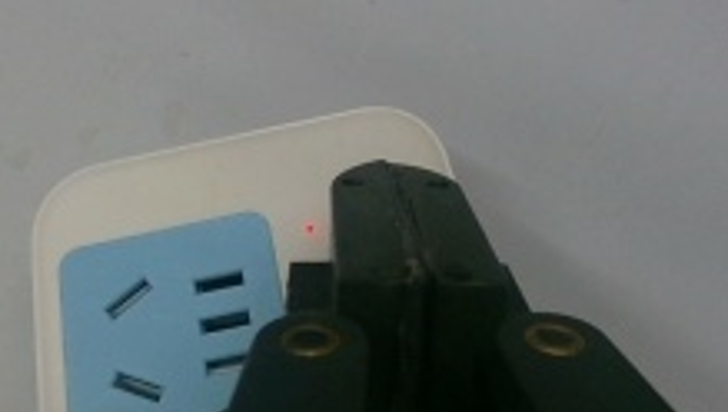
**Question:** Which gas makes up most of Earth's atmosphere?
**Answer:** Nitrogen

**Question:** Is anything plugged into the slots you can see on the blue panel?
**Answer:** No, they're empty

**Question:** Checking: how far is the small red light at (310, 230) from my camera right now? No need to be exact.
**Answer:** 12 centimeters

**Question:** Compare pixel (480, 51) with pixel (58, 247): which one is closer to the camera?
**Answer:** pixel (58, 247)

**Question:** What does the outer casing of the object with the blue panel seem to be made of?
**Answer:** Plastic

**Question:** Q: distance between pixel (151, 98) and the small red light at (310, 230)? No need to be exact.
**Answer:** 6 centimeters

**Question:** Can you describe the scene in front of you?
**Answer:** A white power strip with a light blue socket panel lies on a plain grey surface. My dark gripper reaches in from the bottom edge and covers part of it, and a small red dot shows on the white casing beside the gripper.

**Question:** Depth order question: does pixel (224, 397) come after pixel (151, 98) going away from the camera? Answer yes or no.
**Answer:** no

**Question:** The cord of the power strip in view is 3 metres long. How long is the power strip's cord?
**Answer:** 3 metres

